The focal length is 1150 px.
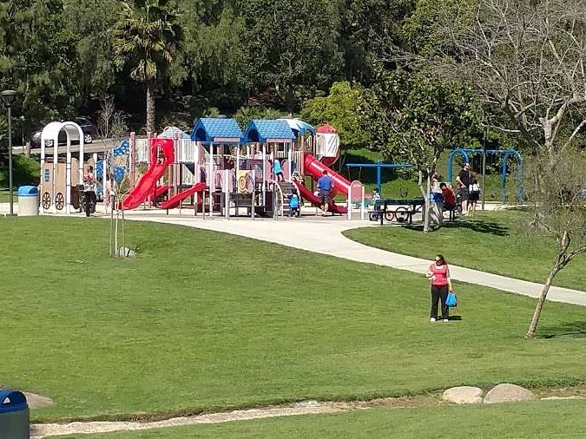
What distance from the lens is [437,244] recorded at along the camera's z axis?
40912 millimetres

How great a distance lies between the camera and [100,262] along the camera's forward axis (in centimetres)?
3502

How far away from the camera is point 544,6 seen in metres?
54.8

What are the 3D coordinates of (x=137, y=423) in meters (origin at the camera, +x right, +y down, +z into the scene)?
(-2.34, 3.08, 17.28)

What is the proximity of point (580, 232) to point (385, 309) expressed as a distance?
253 inches

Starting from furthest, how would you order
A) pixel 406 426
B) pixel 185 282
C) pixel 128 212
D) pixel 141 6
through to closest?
pixel 141 6 → pixel 128 212 → pixel 185 282 → pixel 406 426

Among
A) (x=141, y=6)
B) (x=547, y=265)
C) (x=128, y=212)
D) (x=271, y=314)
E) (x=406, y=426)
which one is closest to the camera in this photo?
(x=406, y=426)

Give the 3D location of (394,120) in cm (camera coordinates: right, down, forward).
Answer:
(381, -373, 4312)

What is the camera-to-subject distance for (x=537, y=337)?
2447 cm

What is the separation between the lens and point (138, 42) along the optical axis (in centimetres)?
6405

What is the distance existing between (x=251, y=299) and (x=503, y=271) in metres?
10.2

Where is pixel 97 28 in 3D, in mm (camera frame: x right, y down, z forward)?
(-13579, -13308, 79411)

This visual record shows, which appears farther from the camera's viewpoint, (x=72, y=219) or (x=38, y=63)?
(x=38, y=63)

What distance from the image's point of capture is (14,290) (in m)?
30.4

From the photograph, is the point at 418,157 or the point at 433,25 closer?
the point at 418,157

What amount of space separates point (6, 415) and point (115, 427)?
319 cm

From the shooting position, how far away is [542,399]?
714 inches

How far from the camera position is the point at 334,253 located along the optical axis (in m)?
37.7

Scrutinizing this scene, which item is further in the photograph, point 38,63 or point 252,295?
point 38,63

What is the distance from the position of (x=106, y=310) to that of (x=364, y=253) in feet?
40.9

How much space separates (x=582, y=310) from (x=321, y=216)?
21025 mm

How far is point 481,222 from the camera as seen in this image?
45.4m

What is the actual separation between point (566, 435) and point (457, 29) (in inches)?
2209
